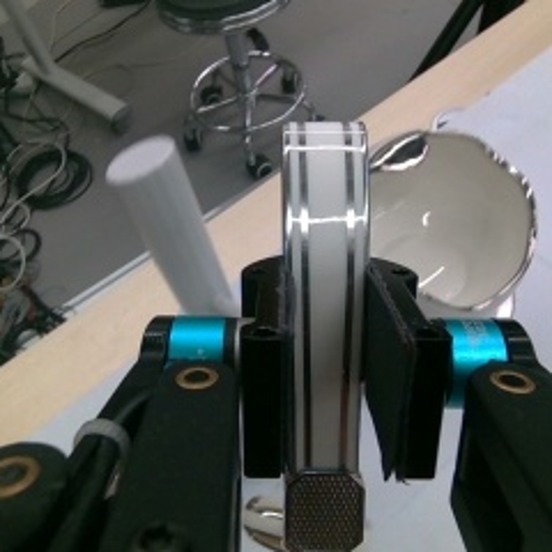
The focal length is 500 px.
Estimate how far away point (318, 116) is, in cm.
147.3
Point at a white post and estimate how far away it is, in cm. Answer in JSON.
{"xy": [169, 217], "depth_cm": 13.8}
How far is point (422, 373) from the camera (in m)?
0.075
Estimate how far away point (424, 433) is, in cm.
7.8
